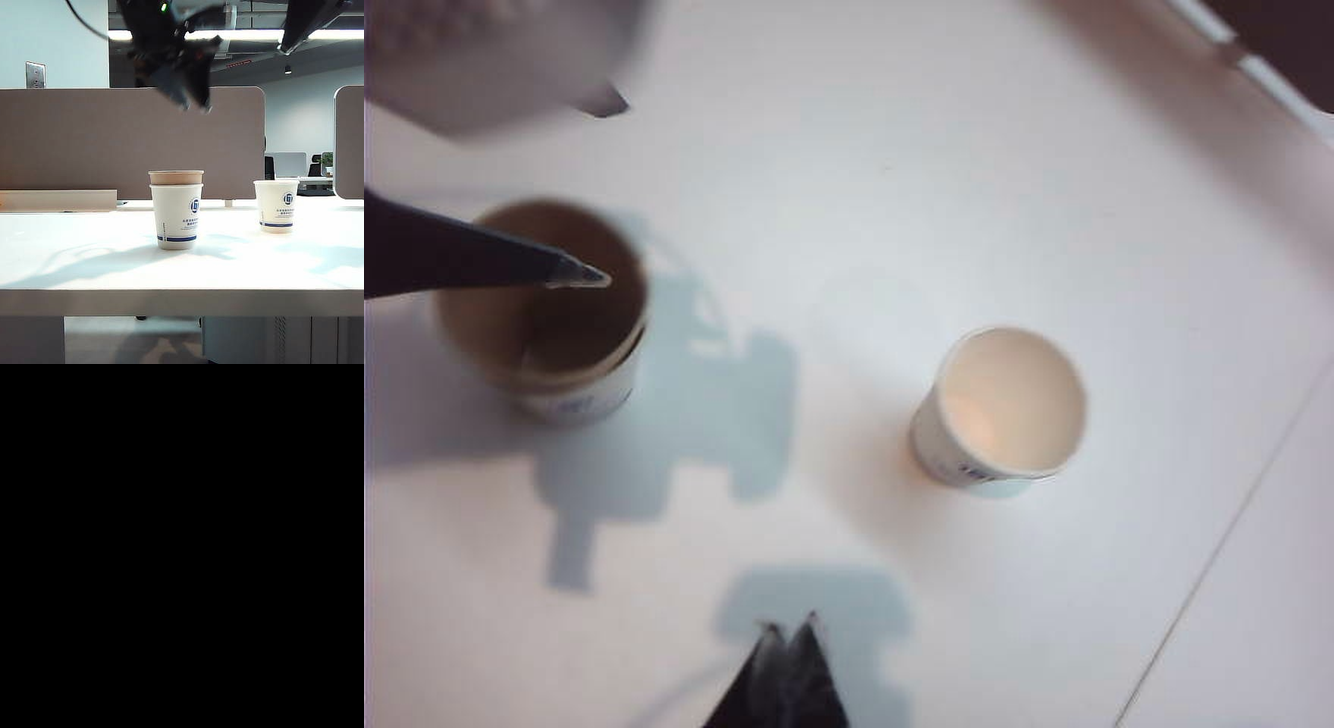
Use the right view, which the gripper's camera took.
- You're trying to reach the lone white cup at (1001, 412). Move left or right? Reply in plain English.
- Right, I think.
- Tell me whether the jaws would still fall short of the lone white cup at (1001, 412) once pushed 43 cm along their axis.
- No
